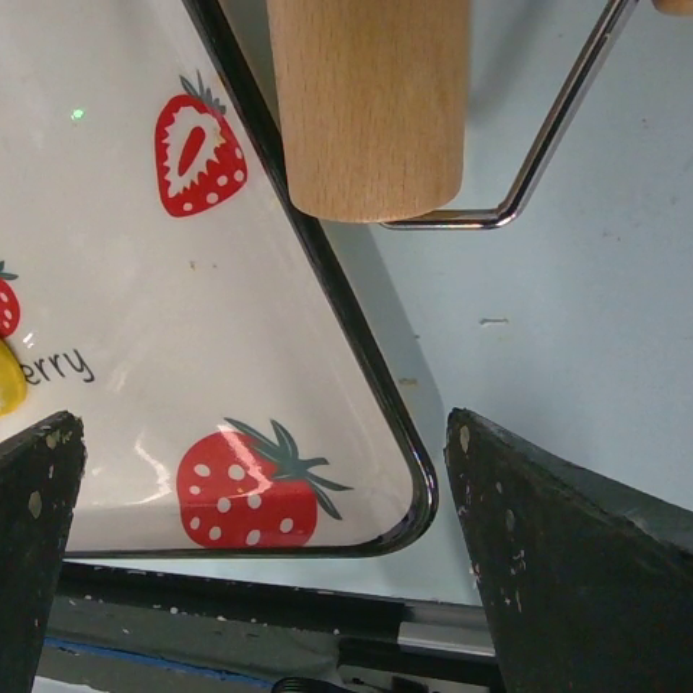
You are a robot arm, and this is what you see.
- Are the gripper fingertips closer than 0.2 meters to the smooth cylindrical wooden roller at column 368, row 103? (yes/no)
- Yes.
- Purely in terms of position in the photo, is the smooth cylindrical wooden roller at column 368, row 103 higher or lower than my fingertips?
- Higher.
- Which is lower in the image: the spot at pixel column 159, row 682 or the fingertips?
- The spot at pixel column 159, row 682.
